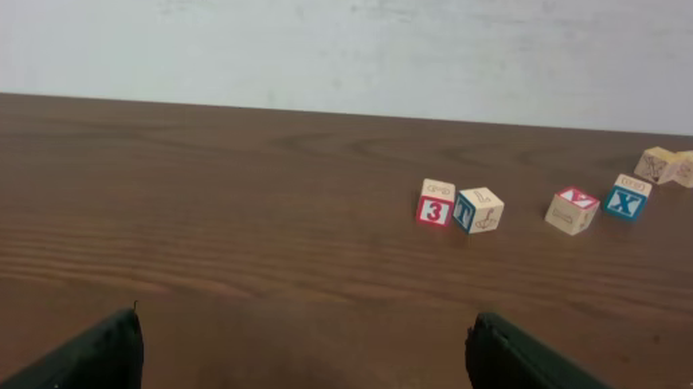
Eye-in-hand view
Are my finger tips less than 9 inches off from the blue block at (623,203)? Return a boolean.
false
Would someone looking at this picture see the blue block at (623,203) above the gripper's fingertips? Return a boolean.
true
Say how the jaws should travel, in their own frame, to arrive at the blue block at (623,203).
12.1 inches right; 5.2 inches down; 11.7 inches forward
